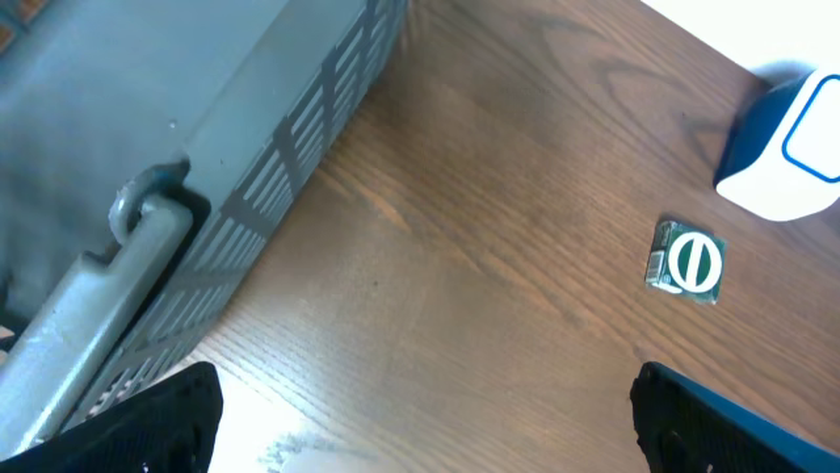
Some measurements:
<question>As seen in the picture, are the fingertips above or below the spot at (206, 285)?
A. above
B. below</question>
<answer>B.</answer>
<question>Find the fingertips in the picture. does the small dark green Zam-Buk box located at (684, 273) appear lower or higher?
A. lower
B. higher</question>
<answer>B.</answer>
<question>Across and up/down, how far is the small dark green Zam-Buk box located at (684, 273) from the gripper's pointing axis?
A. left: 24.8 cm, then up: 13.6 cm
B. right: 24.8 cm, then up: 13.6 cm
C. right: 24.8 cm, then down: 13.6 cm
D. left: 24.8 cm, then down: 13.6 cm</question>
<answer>C.</answer>
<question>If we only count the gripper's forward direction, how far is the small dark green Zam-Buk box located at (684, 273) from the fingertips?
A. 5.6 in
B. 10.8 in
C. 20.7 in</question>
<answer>B.</answer>
